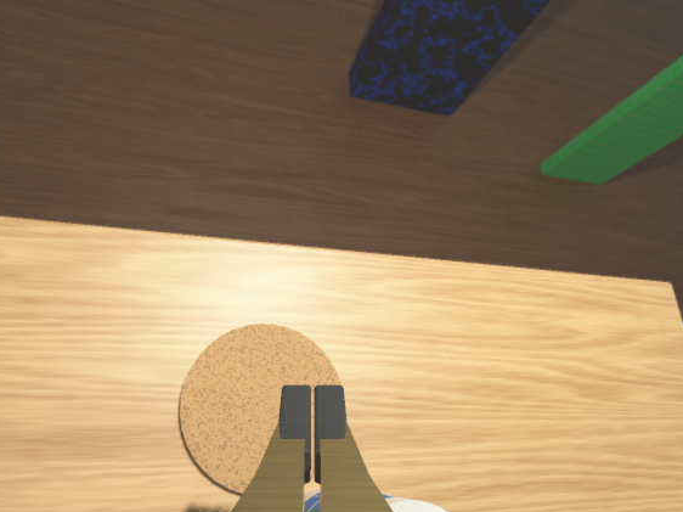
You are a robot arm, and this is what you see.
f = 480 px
Input: Checking alignment with the coaster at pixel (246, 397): does the arm go left or right?
Output: left
Input: Checking alignment with pixel (52, 423): does the arm go left or right?
Output: left
Input: Checking alignment with pixel (557, 502): does the arm go left or right?
Output: right
Input: Checking alignment with pixel (430, 338): does the arm go left or right?
Output: right
Input: Estimate how far from the lens the coaster is.
Output: 0.259 m
Input: How far ahead along the tool axis is pixel (52, 423) from the TCP?
Output: 0.052 m
Input: Should the arm shift up or down, in the image from its camera, to be aimed at pixel (557, 502)?
Output: down
Input: In the wrist cam, what up/down offset separates the end effector's pointing axis from pixel (52, 423)?
Output: down: 0.053 m
